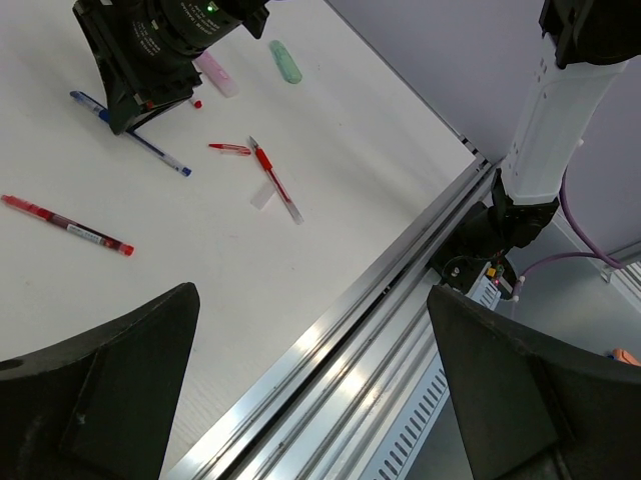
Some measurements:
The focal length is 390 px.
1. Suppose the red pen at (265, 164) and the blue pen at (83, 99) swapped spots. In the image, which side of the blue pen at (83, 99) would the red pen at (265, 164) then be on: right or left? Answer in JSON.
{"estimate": "left"}
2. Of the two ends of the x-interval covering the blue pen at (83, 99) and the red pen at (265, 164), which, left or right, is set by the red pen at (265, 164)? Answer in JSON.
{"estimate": "right"}
